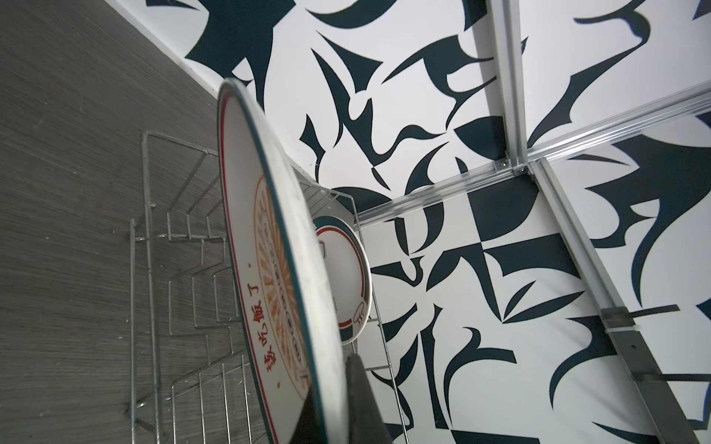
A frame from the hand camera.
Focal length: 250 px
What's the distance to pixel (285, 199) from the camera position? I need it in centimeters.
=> Approximately 6.4 centimeters.
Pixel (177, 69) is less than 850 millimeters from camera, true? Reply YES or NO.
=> YES.
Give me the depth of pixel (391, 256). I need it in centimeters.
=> It's about 67.4 centimeters away.
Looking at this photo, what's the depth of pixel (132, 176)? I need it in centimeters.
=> About 27.7 centimeters.
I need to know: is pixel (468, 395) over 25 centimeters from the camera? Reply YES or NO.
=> YES.
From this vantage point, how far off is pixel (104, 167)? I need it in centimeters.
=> Somewhere near 25.8 centimeters.
